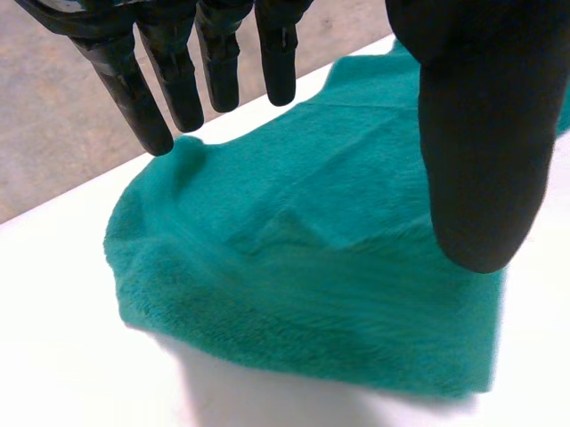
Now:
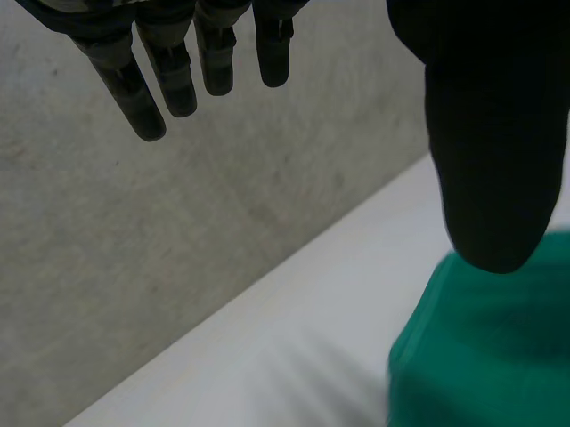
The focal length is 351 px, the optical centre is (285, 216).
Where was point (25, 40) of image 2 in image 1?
out of view
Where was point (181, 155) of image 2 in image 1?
out of view
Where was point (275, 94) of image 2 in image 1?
out of view
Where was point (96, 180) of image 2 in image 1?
out of view
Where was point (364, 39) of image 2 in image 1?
out of view
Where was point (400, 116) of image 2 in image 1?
out of view
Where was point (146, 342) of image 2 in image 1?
[115, 148]
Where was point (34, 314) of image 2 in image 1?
out of view
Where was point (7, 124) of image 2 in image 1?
out of view
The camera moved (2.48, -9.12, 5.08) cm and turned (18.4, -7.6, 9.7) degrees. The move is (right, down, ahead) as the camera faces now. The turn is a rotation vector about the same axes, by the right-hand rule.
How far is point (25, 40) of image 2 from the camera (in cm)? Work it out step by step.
Match in image 1: out of view, so can't triangulate
Depth by eye ≈ 54.5 cm
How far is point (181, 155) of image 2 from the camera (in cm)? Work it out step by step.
Match in image 1: out of view, so can't triangulate
Depth by eye ≈ 62.6 cm
